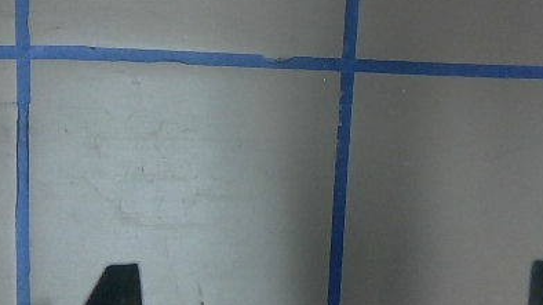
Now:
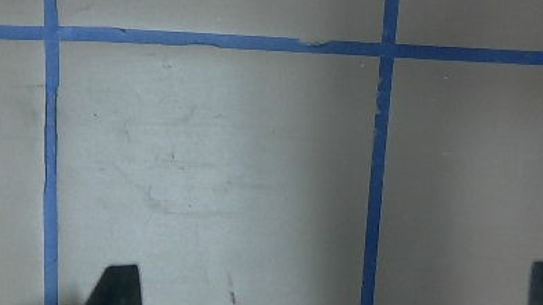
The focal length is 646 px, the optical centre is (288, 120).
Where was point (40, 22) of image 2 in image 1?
[12, 42]
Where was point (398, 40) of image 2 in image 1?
[358, 56]
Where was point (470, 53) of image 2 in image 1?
[426, 67]
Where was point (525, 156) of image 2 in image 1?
[481, 165]
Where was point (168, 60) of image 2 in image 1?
[137, 76]
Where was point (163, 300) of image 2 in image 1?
out of view
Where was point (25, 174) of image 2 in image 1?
out of view
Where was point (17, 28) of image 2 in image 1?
out of view
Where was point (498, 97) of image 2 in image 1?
[453, 108]
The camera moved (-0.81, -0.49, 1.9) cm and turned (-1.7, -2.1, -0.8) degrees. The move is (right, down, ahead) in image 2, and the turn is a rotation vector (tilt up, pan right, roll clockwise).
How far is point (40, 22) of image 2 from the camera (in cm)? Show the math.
Match in image 1: (12, 42)
Lens distortion: small
With the camera's turn undone = (12, 42) rotated by (1.7, 2.1, 0.8) degrees = (40, 20)
Shift in y = 20 − 22 = -2 px, too small to triangulate
Estimated depth ≈ 45.0 cm
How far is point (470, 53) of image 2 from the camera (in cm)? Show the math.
Match in image 1: (426, 67)
Lens distortion: small
With the camera's turn undone = (426, 67) rotated by (1.7, 2.1, 0.8) degrees = (452, 49)
Shift in x = 452 − 470 = -18 px
Pixels from centre = 452 − 288 = 164 px
Depth = (focal length × move right − pixels from centre × move ahead) ÷ shift = (646 × (-0.81) − 164 × 1.9) ÷ (-18) = (-523.26 − 311.6) ÷ (-18) = -834.86 ÷ (-18) = 46.4 cm
